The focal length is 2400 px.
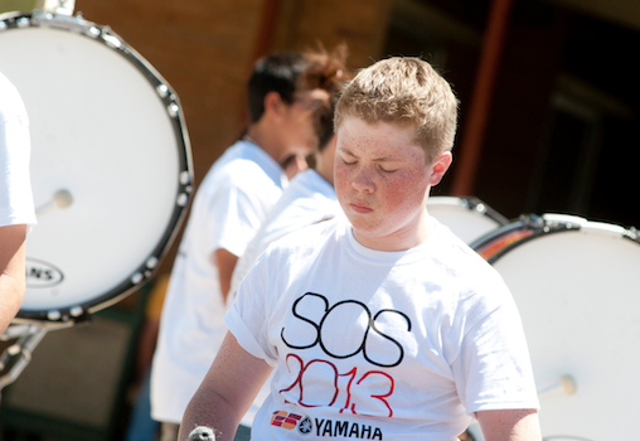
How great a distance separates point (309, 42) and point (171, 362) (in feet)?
24.9

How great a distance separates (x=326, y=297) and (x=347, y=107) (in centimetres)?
39

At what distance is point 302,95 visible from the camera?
8283mm

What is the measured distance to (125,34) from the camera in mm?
15708

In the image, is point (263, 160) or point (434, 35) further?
point (434, 35)

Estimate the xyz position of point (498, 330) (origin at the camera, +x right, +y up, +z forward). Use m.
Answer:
(0.35, -0.21, 4.69)

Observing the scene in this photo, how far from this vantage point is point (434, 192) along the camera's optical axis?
53.2ft

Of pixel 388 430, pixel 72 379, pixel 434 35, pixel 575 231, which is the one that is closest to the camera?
pixel 388 430

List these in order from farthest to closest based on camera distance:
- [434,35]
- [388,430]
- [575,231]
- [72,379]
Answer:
[434,35] > [72,379] > [575,231] > [388,430]

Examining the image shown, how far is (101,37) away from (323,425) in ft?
10.9

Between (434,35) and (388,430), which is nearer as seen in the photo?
(388,430)

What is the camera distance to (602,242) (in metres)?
7.74

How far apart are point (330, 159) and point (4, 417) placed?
7.29m

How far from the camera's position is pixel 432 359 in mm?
4680

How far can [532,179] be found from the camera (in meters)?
19.7

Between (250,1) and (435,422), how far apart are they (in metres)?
10.7

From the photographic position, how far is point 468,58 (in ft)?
64.3

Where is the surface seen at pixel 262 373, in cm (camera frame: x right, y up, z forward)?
(-12, -33, 517)

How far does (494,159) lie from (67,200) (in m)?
12.0

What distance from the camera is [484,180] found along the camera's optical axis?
19.7 m

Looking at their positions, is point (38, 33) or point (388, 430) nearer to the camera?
point (388, 430)

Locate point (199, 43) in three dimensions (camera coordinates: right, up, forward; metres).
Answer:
(-0.77, 1.13, 15.41)

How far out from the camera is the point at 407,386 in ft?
15.5
